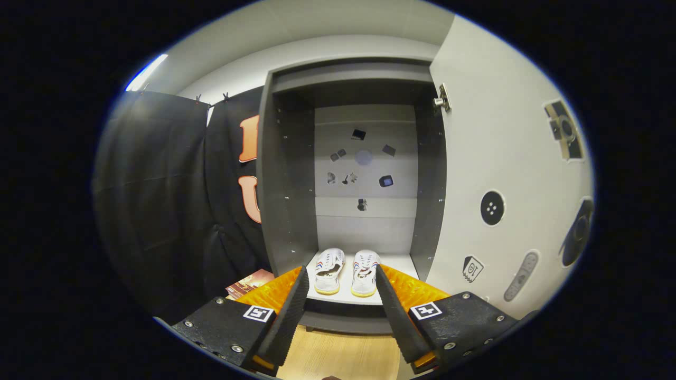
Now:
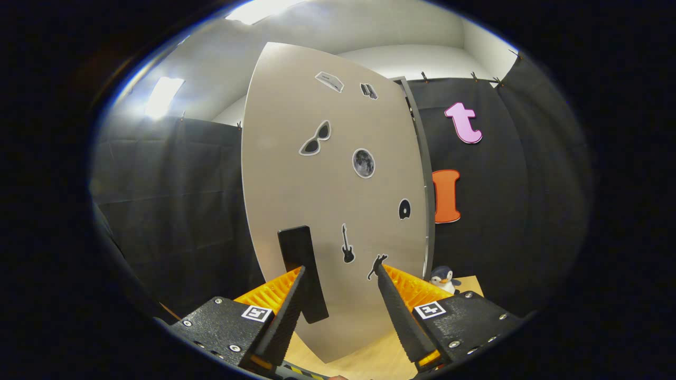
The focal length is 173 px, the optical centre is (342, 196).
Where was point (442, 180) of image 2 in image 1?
hidden
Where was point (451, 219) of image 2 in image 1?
hidden
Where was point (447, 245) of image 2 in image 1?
hidden
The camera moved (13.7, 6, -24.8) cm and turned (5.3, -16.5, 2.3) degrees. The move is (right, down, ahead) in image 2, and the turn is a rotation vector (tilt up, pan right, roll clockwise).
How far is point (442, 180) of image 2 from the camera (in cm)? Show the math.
Match in image 1: hidden, so can't triangulate
Depth ≈ 80.2 cm
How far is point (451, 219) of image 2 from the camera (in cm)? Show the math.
Match in image 1: hidden, so can't triangulate
Depth ≈ 77.9 cm
